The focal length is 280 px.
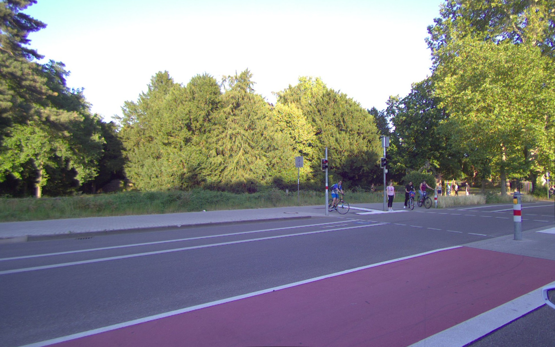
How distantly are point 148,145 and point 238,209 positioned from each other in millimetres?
31016

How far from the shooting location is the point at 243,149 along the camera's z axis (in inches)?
1426

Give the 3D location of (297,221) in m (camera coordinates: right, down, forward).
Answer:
(0.72, 1.82, 11.84)

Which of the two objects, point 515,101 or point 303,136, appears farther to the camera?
point 303,136

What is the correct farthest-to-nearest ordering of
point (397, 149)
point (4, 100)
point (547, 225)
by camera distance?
point (397, 149) > point (4, 100) > point (547, 225)

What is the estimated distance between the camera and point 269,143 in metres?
36.6

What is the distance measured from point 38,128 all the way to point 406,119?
2028 inches

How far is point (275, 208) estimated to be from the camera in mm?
15365

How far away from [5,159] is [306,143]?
34.7 m

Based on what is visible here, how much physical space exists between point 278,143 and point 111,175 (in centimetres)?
5038

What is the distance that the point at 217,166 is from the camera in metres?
35.6

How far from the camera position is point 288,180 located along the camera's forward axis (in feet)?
116

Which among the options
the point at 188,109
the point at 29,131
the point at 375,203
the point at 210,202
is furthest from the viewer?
the point at 29,131

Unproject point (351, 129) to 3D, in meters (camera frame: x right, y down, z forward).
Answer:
(10.40, -6.42, 40.95)

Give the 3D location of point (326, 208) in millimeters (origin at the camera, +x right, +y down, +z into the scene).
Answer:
(2729, 1824, 16637)

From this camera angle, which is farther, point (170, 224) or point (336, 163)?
point (336, 163)

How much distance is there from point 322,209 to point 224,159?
22.2 metres

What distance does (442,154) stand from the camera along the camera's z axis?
180ft

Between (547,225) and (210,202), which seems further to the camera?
(210,202)

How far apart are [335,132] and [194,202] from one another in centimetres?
2715

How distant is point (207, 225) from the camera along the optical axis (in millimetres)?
10915

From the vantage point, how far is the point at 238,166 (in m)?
36.3

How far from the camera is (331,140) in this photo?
39313 mm
